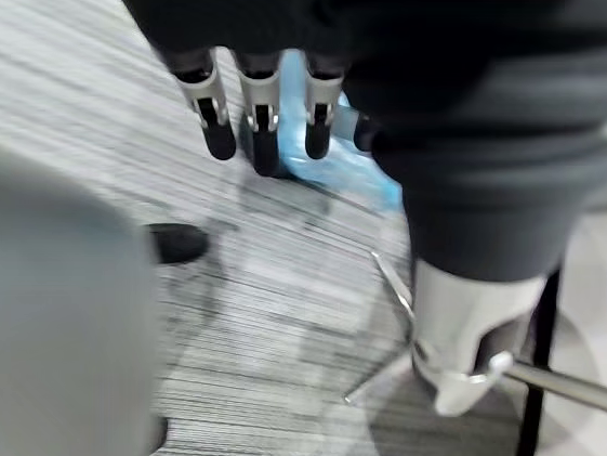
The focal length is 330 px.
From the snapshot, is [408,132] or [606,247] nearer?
[408,132]

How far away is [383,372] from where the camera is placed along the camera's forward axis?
0.70 meters

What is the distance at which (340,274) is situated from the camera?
691 mm

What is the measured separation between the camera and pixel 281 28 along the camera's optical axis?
2.54 inches

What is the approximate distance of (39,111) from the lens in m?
0.46

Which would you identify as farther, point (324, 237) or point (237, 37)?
point (324, 237)

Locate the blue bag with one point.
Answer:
(358,164)

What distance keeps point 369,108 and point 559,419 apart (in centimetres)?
106.6

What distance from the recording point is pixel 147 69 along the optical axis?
0.53 metres

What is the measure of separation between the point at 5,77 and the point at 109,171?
17.8cm

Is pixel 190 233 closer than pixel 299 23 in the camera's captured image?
No

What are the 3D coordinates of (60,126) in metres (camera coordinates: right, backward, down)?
(-0.358, -0.472, -0.150)

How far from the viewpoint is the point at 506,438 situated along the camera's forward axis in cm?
91.7

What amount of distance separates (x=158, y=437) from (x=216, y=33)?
0.62 m

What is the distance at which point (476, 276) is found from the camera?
0.07 meters

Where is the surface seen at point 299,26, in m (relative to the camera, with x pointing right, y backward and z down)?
(-0.001, -0.062, -0.039)

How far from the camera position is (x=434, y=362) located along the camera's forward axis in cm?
9.2

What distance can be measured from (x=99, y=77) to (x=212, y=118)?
1.628 feet
